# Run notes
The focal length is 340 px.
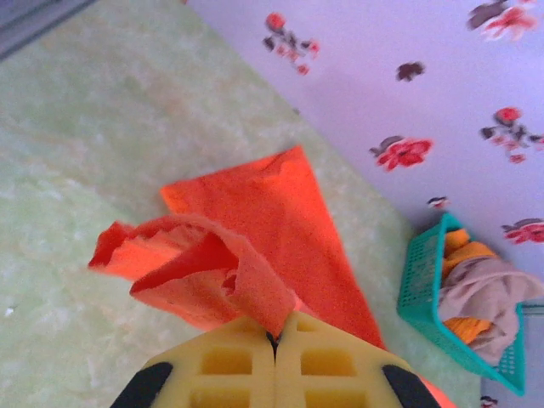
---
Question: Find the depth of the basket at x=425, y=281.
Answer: 0.651 metres

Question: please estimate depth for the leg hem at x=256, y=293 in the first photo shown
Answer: 0.079 metres

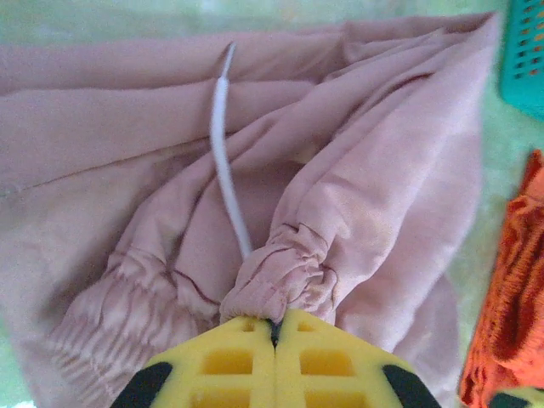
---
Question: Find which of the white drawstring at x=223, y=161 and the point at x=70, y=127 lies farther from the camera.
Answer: the white drawstring at x=223, y=161

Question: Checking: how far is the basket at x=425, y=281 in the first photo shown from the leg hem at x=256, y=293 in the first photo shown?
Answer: 0.661 metres

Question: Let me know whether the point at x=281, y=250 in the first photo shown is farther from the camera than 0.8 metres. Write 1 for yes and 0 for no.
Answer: 0

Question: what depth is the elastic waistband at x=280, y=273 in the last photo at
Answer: 0.100 metres

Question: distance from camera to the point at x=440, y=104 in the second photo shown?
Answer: 0.152 metres

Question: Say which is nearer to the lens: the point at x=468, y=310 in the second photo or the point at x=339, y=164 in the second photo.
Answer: the point at x=339, y=164 in the second photo

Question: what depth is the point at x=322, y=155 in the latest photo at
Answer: 0.142 metres

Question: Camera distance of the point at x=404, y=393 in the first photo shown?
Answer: 0.054 metres

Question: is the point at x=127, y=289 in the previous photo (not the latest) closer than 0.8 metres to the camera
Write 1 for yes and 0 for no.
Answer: 1

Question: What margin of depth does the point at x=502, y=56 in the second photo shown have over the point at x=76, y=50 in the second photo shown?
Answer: 0.199 metres

